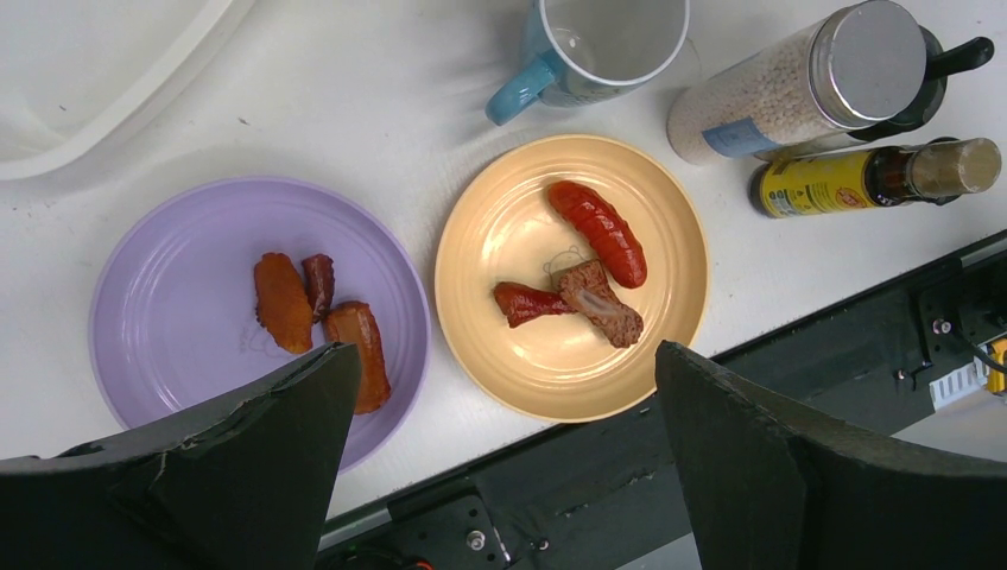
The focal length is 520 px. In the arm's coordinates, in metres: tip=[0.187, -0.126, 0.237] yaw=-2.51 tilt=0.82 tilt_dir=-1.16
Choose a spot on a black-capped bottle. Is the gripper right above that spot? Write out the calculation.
Black-capped bottle: at (882, 177)
Where the gripper would land: (443, 293)
Error right in the image ≈ 0.248 m
Error up in the image ≈ 0.071 m
Image right, in the arm's axes = (cos(yaw), sin(yaw)) = (cos(-2.51), sin(-2.51)) = (-0.807, -0.590)
Image up, in the arm's axes = (-sin(yaw), cos(yaw)) = (0.590, -0.807)
Move = error right * image right + error up * image up = 0.248 * (-0.807, -0.590) + 0.071 * (0.590, -0.807) = (-0.158, -0.204) m
Target = tip + move = (0.187, -0.126) + (-0.158, -0.204) = (0.029, -0.330) m
Distance to move = sqrt((-0.158)^2 + (-0.204)^2) = 0.258 m
Lined up (within 0.02 m)? 0.258 >= 0.02, so no
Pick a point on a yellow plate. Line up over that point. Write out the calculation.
Yellow plate: at (546, 365)
Where the gripper would land: (443, 293)
Error right in the image ≈ 0.075 m
Error up in the image ≈ -0.055 m
Image right, in the arm's axes = (cos(yaw), sin(yaw)) = (cos(-2.51), sin(-2.51)) = (-0.807, -0.590)
Image up, in the arm's axes = (-sin(yaw), cos(yaw)) = (0.590, -0.807)
Move = error right * image right + error up * image up = 0.075 * (-0.807, -0.590) + (-0.055) * (0.590, -0.807) = (-0.093, 0.000) m
Target = tip + move = (0.187, -0.126) + (-0.093, 0.000) = (0.094, -0.126) m
Distance to move = sqrt((-0.093)^2 + 0.000^2) = 0.093 m
Lined up to begin with (within 0.02 m)? 0.093 >= 0.02, so no
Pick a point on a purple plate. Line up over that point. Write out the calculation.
Purple plate: at (183, 347)
Where the gripper would land: (443, 293)
Error right in the image ≈ -0.164 m
Error up in the image ≈ -0.033 m
Image right, in the arm's axes = (cos(yaw), sin(yaw)) = (cos(-2.51), sin(-2.51)) = (-0.807, -0.590)
Image up, in the arm's axes = (-sin(yaw), cos(yaw)) = (0.590, -0.807)
Move = error right * image right + error up * image up = -0.164 * (-0.807, -0.590) + (-0.033) * (0.590, -0.807) = (0.113, 0.123) m
Target = tip + move = (0.187, -0.126) + (0.113, 0.123) = (0.300, -0.003) m
Distance to move = sqrt(0.113^2 + 0.123^2) = 0.167 m
Lined up to begin with (within 0.02 m)? 0.167 >= 0.02, so no
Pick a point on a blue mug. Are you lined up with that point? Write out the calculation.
Blue mug: at (599, 44)
Where the gripper would land: (443, 293)
Error right in the image ≈ 0.105 m
Error up in the image ≈ 0.165 m
Image right, in the arm's axes = (cos(yaw), sin(yaw)) = (cos(-2.51), sin(-2.51)) = (-0.807, -0.590)
Image up, in the arm's axes = (-sin(yaw), cos(yaw)) = (0.590, -0.807)
Move = error right * image right + error up * image up = 0.105 * (-0.807, -0.590) + 0.165 * (0.590, -0.807) = (0.013, -0.195) m
Target = tip + move = (0.187, -0.126) + (0.013, -0.195) = (0.200, -0.321) m
Distance to move = sqrt(0.013^2 + (-0.195)^2) = 0.195 m
Lined up (within 0.02 m)? 0.195 >= 0.02, so no
